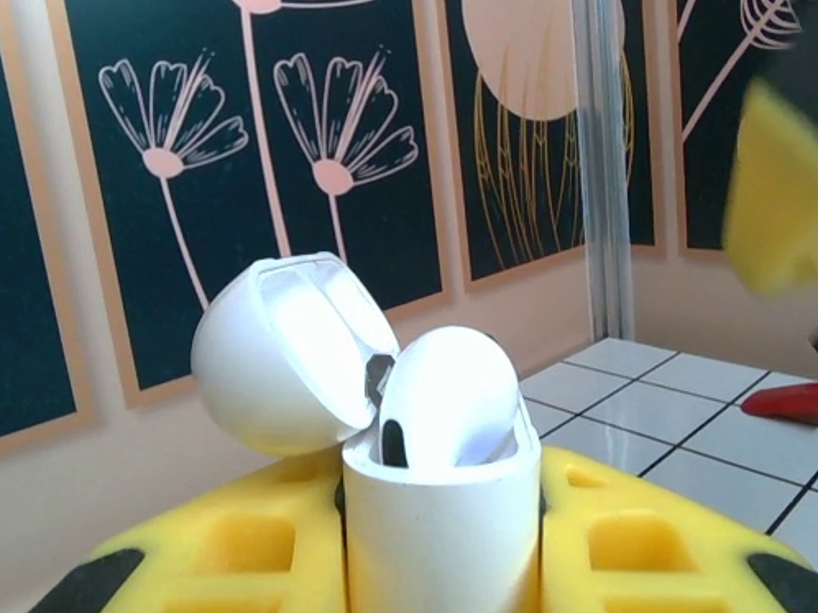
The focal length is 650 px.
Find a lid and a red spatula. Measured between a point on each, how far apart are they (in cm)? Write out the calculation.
Lid: pixel (294, 350), depth ≈ 7.3 cm
Red spatula: pixel (808, 400), depth ≈ 55.5 cm
Difference across the image ≈ 35.9 cm
Depth difference = 55.5 − 7.3 = 48.2 cm
Straight-line distance = √(difference across the image² + depth difference²) = √(35.9² + 48.2²) = 60.1 cm
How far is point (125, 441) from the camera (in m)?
0.476
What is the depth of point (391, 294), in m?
0.635
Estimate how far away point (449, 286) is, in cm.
68.6
